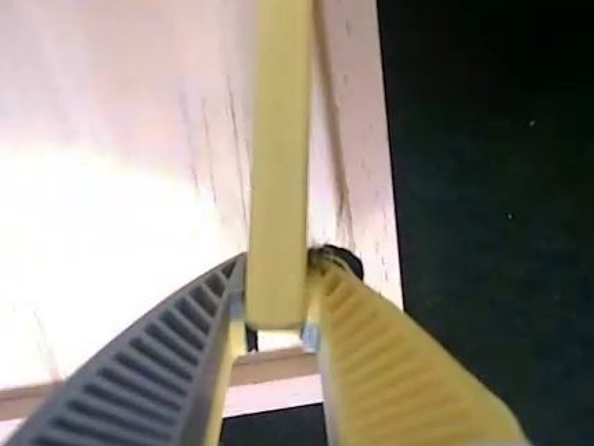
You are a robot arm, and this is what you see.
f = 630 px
The depth at the square wooden tray @ <46, 157> is 5.1 inches.
The image puts point <370, 2> at a depth of 4.6 inches.
As the crow flies, point <544, 428> to point <467, 338> is 1.6 inches.
The camera is separated from point <544, 428> by 6.8 inches.
Checking point <409, 294> against point <168, 2>, the farther from the camera turns out to be point <409, 294>.
Point <467, 338> has a depth from the camera of 6.2 inches.
